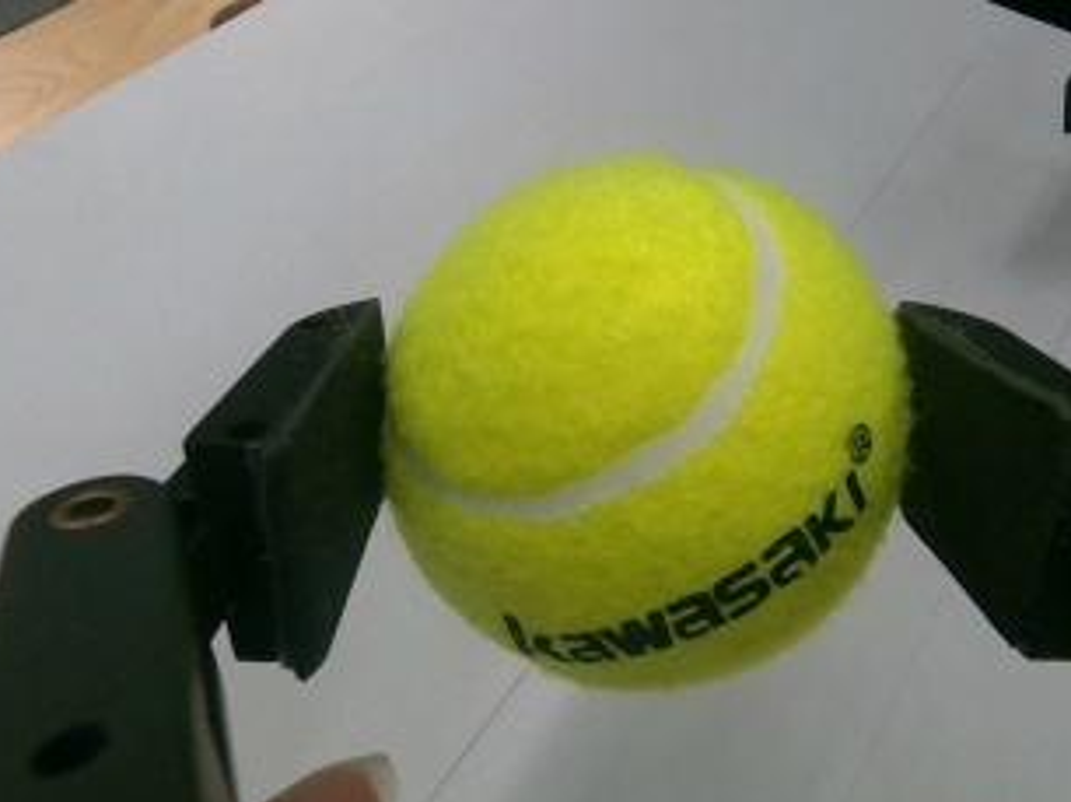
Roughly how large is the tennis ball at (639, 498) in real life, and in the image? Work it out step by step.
Real size ≈ 5.3 cm
Endpoints: (624, 688), (668, 161)
Size in the image = sqrt((668 - 624)^2 + (688 - 161)^2) = 529 px
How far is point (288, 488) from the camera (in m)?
0.071
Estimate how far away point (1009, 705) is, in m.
0.223
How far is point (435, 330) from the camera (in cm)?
7.3
